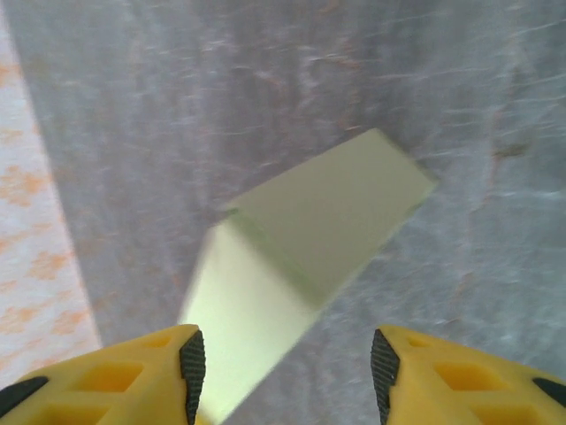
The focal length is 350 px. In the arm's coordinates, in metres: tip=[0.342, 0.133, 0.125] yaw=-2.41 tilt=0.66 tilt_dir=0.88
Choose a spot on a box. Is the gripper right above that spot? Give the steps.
Box: pixel (309, 238)
Spot straight below the gripper: (316, 308)
Error right in the picture ~ -0.013 m
Error up in the picture ~ 0.013 m
Picture right, in the arm's axes = (cos(yaw), sin(yaw)) = (cos(-2.41), sin(-2.41)) = (-0.744, -0.668)
Picture up, in the arm's axes = (-sin(yaw), cos(yaw)) = (0.668, -0.744)
Move = error right * picture right + error up * picture up = -0.013 * (-0.744, -0.668) + 0.013 * (0.668, -0.744) = (0.018, -0.001) m
Goal = tip + move = (0.342, 0.133) + (0.018, -0.001) = (0.360, 0.132) m
Length of the move = sqrt(0.018**2 + (-0.001)**2) = 0.018 m
Lined up (within 0.02 m)? 0.018 < 0.02, so yes
